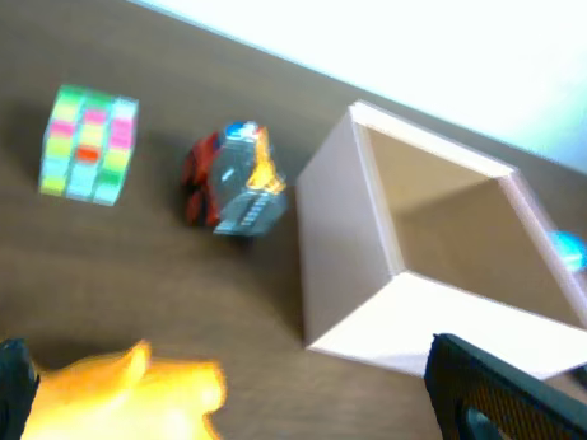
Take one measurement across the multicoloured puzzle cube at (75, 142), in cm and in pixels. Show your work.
True size ≈ 5.6 cm
Edges: (44, 137), (132, 153)
Apparent size = sqrt((132 - 44)^2 + (153 - 137)^2) = 89 px
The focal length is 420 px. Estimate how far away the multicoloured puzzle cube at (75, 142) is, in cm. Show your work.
Distance from the camera = focal length * true size / apparent size = 420 * 5.6 / 89 = 26.4 cm
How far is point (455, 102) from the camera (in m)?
0.70
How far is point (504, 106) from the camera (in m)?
0.71
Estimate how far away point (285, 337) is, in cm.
30.5
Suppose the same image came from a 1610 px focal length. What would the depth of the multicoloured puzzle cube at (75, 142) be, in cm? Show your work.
Distance from the camera = focal length * true size / apparent size = 1610 * 5.6 / 89 = 101.3 cm
